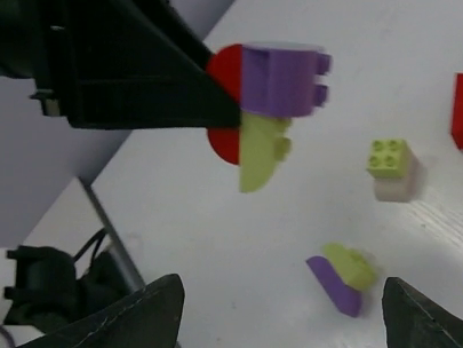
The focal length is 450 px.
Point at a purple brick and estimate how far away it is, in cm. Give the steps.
Position in the image: (348, 299)
Opposite edges: (307, 259), (360, 312)
Apparent size = sqrt((360 - 307)^2 + (312 - 259)^2) = 75 px
True size ≈ 6.9 cm
Distance from the camera = focal length * true size / apparent size = 450 * 6.9 / 75 = 41.4 cm
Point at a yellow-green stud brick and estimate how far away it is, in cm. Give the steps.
Position in the image: (388, 159)
Opposite edges: (368, 158), (408, 158)
Apparent size = 408 - 368 = 40 px
True size ≈ 3.7 cm
Distance from the camera = focal length * true size / apparent size = 450 * 3.7 / 40 = 41.6 cm
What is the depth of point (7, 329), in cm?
70.8
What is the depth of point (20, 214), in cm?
75.8
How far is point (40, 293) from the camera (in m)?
0.472
